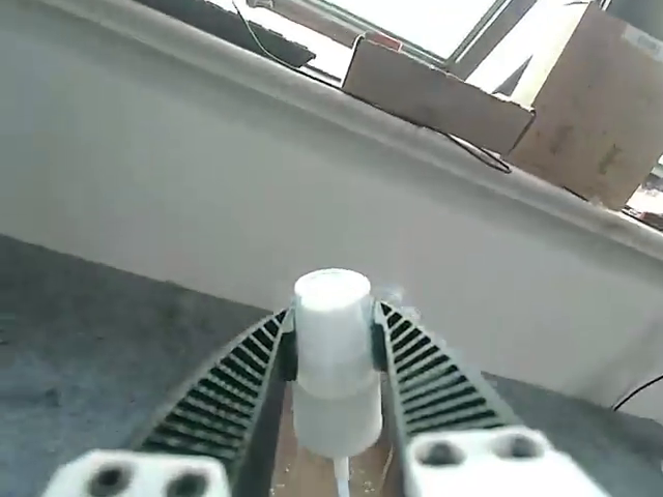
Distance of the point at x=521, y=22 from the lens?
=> 74.0 cm
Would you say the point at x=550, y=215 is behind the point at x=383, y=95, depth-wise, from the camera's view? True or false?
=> true
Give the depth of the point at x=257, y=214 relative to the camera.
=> 50.4 cm
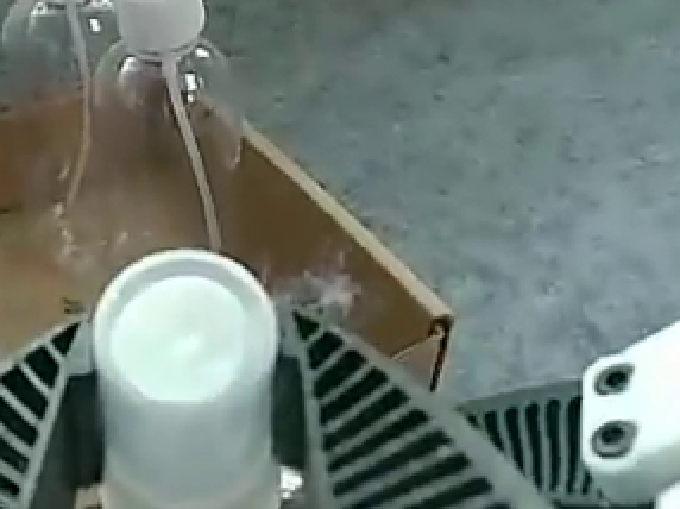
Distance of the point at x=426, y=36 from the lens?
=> 57.2 cm
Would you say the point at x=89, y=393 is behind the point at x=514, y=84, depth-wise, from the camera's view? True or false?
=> false
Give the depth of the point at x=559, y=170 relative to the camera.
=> 51.0 cm
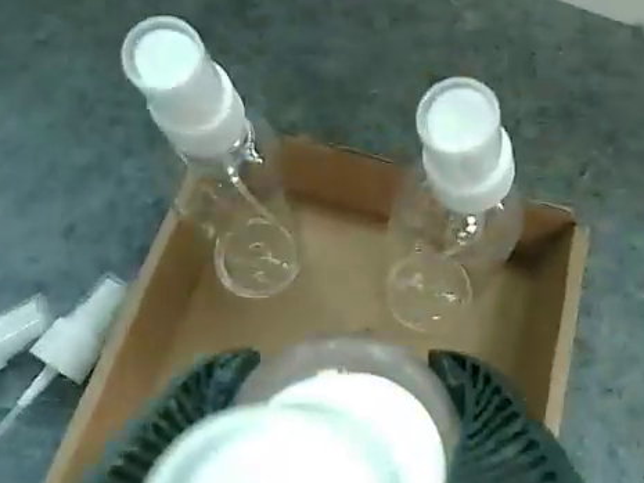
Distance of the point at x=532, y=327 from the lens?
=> 24.6 cm
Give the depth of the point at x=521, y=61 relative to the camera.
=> 31.1 cm
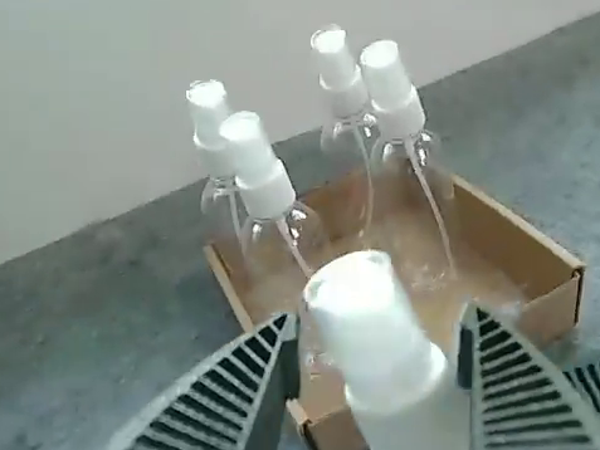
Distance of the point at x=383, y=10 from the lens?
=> 47.5 cm
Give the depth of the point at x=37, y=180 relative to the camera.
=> 45.2 cm
